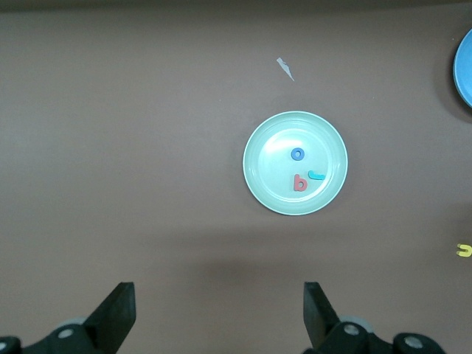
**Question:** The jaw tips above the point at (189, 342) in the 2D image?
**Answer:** yes

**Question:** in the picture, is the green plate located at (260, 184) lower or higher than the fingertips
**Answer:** higher

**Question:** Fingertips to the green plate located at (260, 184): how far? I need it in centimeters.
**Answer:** ~40 cm

